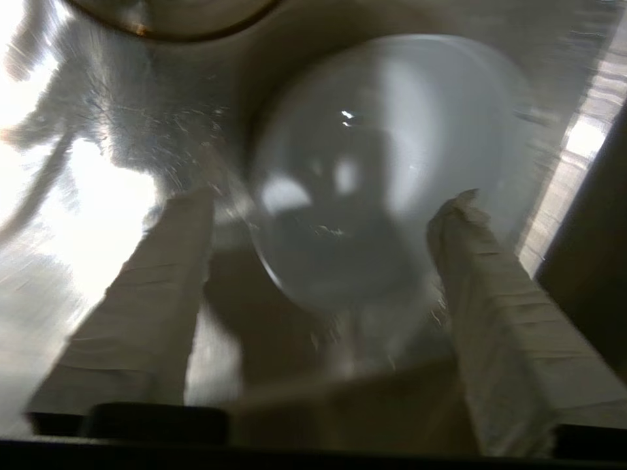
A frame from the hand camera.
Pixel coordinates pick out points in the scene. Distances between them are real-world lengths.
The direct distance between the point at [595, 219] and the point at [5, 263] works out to 32.8 centimetres.
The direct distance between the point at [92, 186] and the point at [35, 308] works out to 7.5 centimetres.
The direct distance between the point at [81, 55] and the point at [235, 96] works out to 6.8 centimetres.
